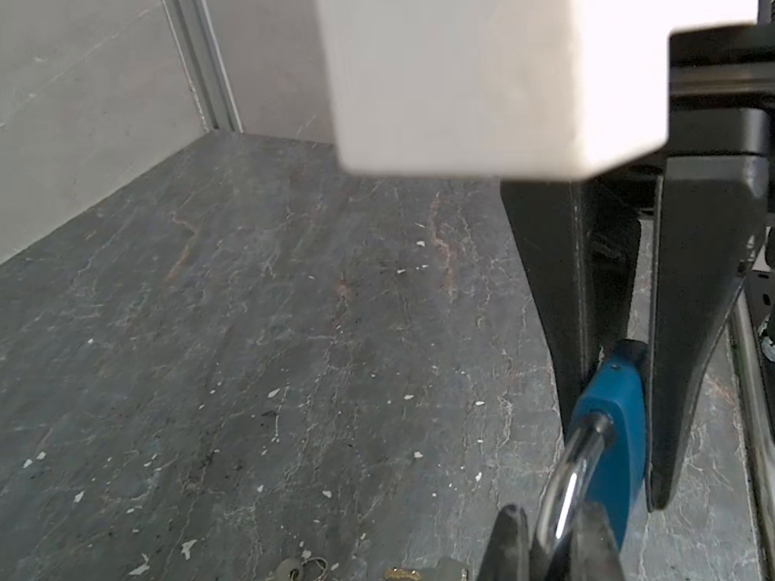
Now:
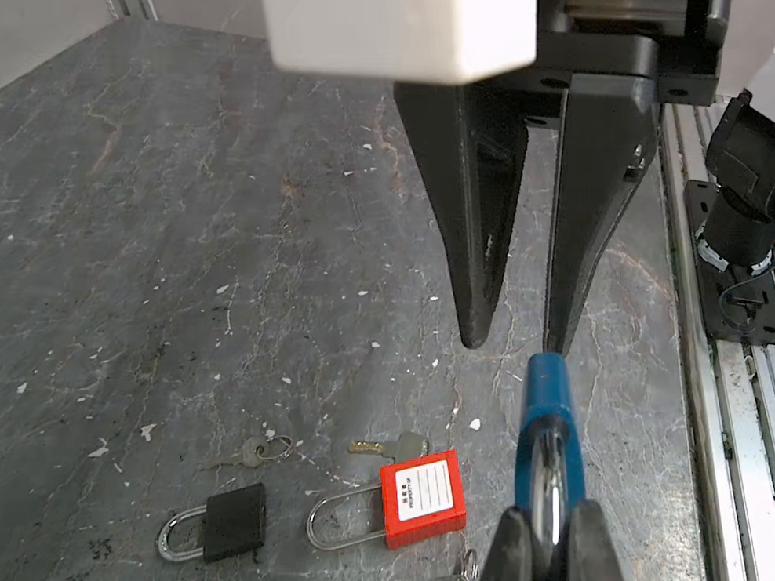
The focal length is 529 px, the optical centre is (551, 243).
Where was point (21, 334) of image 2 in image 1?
[86, 439]
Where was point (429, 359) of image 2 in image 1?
[472, 472]
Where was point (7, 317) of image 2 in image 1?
[76, 421]
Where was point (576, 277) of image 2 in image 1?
moved
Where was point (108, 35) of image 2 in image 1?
[198, 148]
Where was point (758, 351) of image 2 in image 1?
out of view
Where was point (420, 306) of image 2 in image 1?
[465, 411]
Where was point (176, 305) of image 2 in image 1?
[229, 410]
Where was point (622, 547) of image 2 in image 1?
out of view
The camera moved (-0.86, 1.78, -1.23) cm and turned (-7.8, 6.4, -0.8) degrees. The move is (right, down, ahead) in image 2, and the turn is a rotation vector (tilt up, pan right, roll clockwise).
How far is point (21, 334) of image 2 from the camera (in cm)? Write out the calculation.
In image 1: (86, 439)
Lens distortion: small, but non-square pixels can throw off triangulation
Depth by eye ≈ 36.4 cm
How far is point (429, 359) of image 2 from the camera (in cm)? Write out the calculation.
In image 1: (472, 472)
Lens distortion: small, but non-square pixels can throw off triangulation
Depth by eye ≈ 39.2 cm
